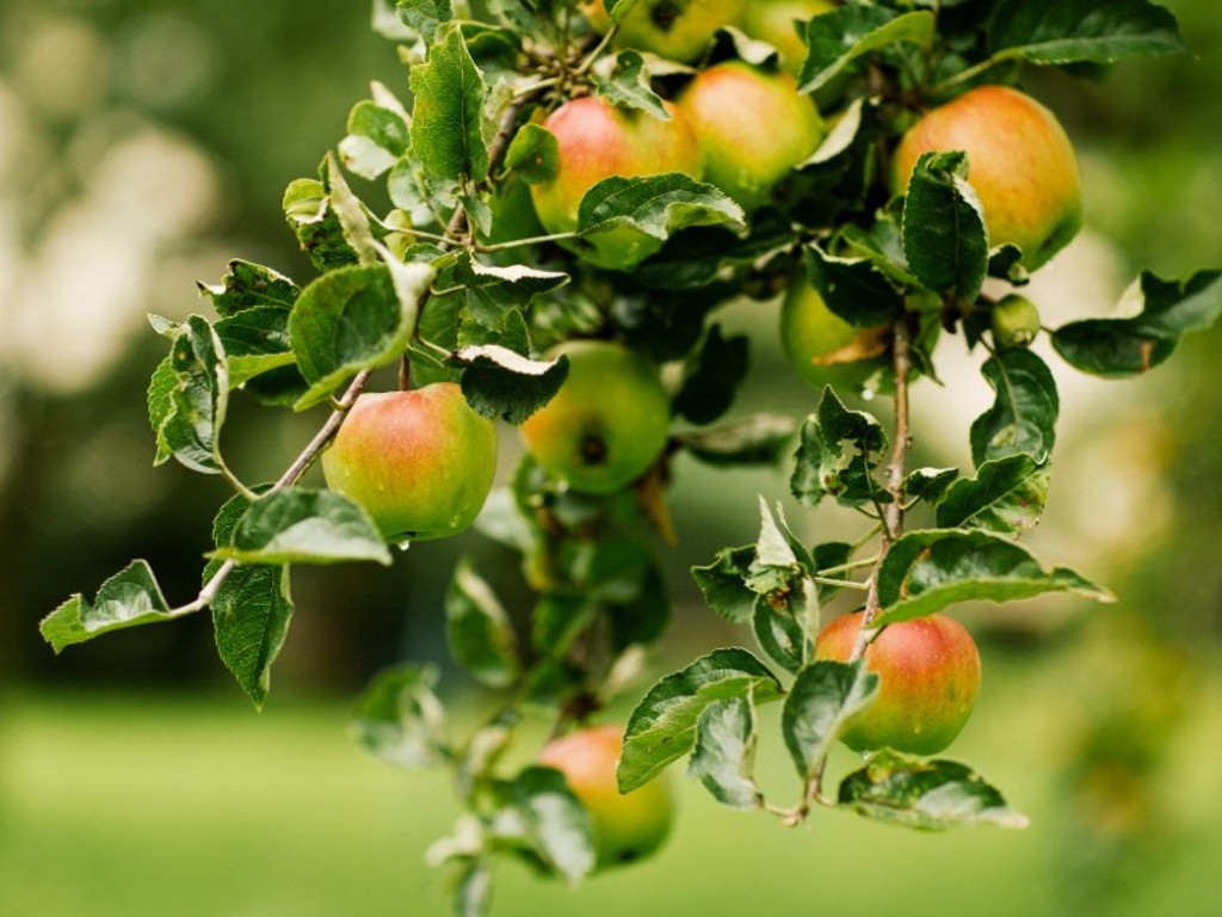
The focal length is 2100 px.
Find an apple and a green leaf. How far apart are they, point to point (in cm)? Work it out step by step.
Apple: pixel (1005, 166), depth ~ 85.7 cm
Green leaf: pixel (967, 573), depth ~ 69.7 cm
Gap across the image ~ 16.3 cm
Depth gap = 85.7 - 69.7 = 16.0 cm
Straight-line distance = sqrt(gap across the image**2 + depth gap**2) = sqrt(16.3**2 + 16.0**2) = 22.8 cm
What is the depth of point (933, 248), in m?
0.789
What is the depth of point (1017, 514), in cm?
74.3
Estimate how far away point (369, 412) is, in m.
0.771
